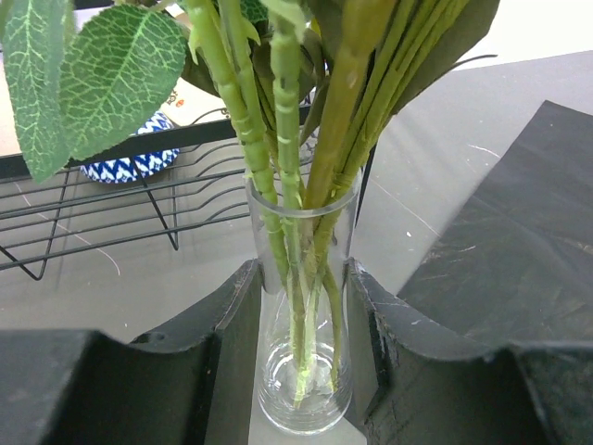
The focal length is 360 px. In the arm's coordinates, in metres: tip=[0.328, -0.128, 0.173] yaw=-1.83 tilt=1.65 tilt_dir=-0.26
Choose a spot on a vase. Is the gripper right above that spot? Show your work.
Vase: pixel (291, 308)
Spot straight below the gripper: (309, 400)
Error right in the image ≈ -0.005 m
Error up in the image ≈ -0.013 m (as if seen from straight overhead; perspective puts the point's pixel above the landing spot)
Image right, in the arm's axes = (cos(yaw), sin(yaw)) = (cos(-1.83), sin(-1.83)) = (-0.256, -0.967)
Image up, in the arm's axes = (-sin(yaw), cos(yaw)) = (0.967, -0.256)
Move = error right * image right + error up * image up = -0.005 * (-0.256, -0.967) + (-0.013) * (0.967, -0.256) = (-0.011, 0.008) m
Goal = tip + move = (0.328, -0.128) + (-0.011, 0.008) = (0.317, -0.120) m
Length of the move = sqrt((-0.011)^2 + 0.008^2) = 0.014 m
Lined up (within 0.02 m)? 0.014 < 0.02, so yes
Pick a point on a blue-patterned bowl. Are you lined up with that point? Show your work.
Blue-patterned bowl: pixel (109, 171)
Spot straight below the gripper: (309, 400)
Error right in the image ≈ -0.210 m
Error up in the image ≈ 0.213 m
Image right, in the arm's axes = (cos(yaw), sin(yaw)) = (cos(-1.83), sin(-1.83)) = (-0.256, -0.967)
Image up, in the arm's axes = (-sin(yaw), cos(yaw)) = (0.967, -0.256)
Move = error right * image right + error up * image up = -0.210 * (-0.256, -0.967) + 0.213 * (0.967, -0.256) = (0.260, 0.149) m
Goal = tip + move = (0.328, -0.128) + (0.260, 0.149) = (0.588, 0.021) m
Length of the move = sqrt(0.260^2 + 0.149^2) = 0.300 m
Lined up (within 0.02 m)? 0.300 >= 0.02, so no
